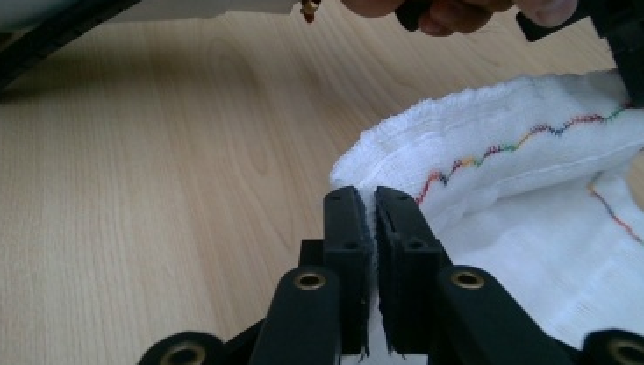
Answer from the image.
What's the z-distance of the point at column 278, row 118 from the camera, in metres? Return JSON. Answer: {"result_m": 0.241}
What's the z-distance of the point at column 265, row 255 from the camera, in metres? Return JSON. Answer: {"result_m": 0.184}
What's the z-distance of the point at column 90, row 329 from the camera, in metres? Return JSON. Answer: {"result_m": 0.153}
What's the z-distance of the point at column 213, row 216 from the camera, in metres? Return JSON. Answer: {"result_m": 0.192}
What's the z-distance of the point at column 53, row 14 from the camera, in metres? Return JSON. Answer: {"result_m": 0.191}
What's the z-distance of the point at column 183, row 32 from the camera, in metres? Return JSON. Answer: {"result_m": 0.277}
